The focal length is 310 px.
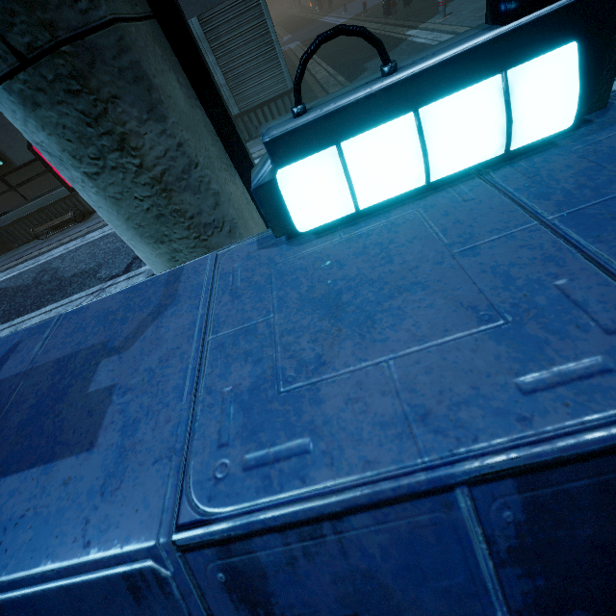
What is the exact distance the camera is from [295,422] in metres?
0.80

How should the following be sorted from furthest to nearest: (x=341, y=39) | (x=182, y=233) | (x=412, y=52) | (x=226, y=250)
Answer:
(x=341, y=39) > (x=412, y=52) > (x=182, y=233) > (x=226, y=250)

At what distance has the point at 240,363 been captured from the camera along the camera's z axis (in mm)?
1000

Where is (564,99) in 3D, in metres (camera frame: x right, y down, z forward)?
(0.87, -0.71, 1.04)

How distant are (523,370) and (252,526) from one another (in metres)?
0.70

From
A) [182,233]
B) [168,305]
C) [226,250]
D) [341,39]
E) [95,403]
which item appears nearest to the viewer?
[95,403]

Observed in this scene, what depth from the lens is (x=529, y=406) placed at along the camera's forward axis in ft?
2.10

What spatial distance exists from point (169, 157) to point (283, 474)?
1727 mm

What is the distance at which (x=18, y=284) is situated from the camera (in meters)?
8.58

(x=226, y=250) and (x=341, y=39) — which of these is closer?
(x=226, y=250)

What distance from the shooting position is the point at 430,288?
36.6 inches

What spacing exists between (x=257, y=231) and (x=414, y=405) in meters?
2.18

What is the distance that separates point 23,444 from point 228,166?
209cm

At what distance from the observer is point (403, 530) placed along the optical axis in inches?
25.4

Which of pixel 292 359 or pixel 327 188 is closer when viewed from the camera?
pixel 292 359

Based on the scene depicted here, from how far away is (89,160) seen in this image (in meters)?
1.61

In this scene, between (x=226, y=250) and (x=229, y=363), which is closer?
(x=229, y=363)

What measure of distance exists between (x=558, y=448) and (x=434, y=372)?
26 cm

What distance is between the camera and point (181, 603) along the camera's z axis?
74 cm

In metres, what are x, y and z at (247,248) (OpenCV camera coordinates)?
(-0.29, -0.28, 1.46)

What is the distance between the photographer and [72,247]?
356 inches

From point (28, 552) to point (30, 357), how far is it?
1.01 meters

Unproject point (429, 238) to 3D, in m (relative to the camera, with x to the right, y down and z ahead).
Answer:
(0.42, -0.24, 1.07)
